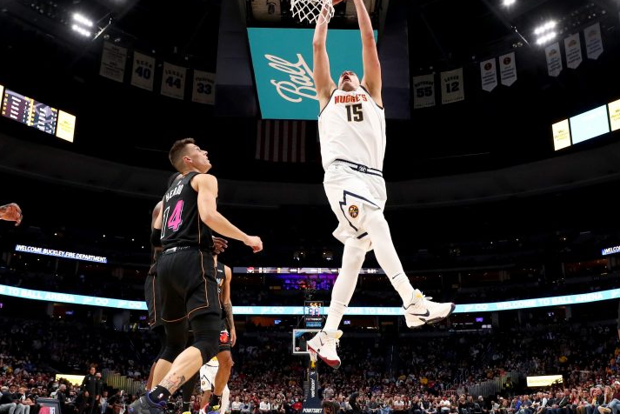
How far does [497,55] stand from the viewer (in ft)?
83.1

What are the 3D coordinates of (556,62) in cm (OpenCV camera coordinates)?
(944, -555, 2296)

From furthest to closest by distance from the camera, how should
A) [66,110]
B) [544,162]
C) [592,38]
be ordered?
[544,162]
[66,110]
[592,38]

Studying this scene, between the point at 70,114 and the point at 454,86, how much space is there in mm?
17242

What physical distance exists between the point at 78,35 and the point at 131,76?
113 inches

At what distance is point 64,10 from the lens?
22.2 metres

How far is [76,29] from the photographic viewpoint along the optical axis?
22.5 m

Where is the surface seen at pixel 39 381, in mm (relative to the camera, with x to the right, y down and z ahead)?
(-10814, 6948, 24342)

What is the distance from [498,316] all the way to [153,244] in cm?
3593

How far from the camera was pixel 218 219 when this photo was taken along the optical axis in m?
4.09

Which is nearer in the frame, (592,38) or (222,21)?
(222,21)

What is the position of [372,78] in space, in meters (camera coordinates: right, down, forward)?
(0.50, -1.03, 4.81)

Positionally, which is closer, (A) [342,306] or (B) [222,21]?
(A) [342,306]

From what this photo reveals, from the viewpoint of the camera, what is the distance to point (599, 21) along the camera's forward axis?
21401 mm

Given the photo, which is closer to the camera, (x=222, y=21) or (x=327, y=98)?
(x=327, y=98)

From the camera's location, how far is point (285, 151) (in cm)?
2235

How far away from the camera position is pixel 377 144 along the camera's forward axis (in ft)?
15.6

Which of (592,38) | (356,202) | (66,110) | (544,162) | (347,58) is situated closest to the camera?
(356,202)

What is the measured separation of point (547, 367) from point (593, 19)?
1864 centimetres

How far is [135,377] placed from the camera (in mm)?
30995

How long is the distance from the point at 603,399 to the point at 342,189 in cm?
1736

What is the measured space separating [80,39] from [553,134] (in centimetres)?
2139

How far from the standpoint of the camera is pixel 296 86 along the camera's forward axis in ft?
49.4
